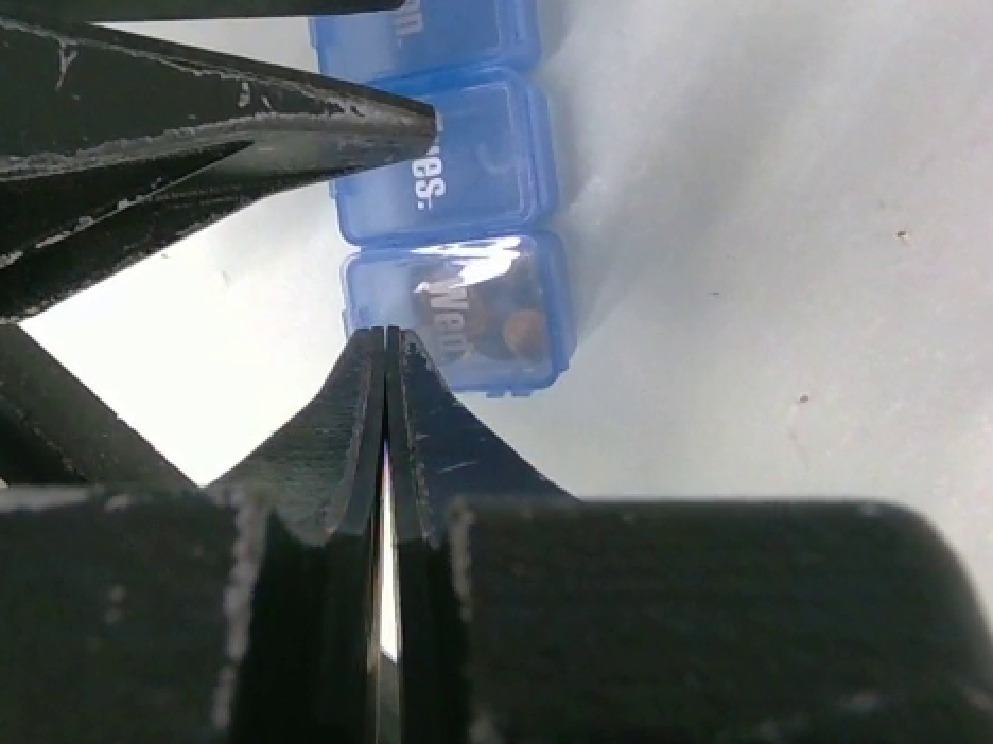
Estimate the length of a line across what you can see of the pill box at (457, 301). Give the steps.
Physical size ≈ 2.8 cm
Opposite edges: (451, 242), (467, 390)
Size in the image = √((467 - 451)² + (390 - 242)²) = 149 px
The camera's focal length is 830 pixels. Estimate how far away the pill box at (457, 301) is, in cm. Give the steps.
Distance = focal length × physical size / size in the image = 830 × 2.8 / 149 = 15.6 cm
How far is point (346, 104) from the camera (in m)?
0.121
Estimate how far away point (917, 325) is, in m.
0.143
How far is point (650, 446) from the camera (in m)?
0.162
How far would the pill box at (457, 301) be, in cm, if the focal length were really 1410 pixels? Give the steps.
Distance = focal length × physical size / size in the image = 1410 × 2.8 / 149 = 26.5 cm
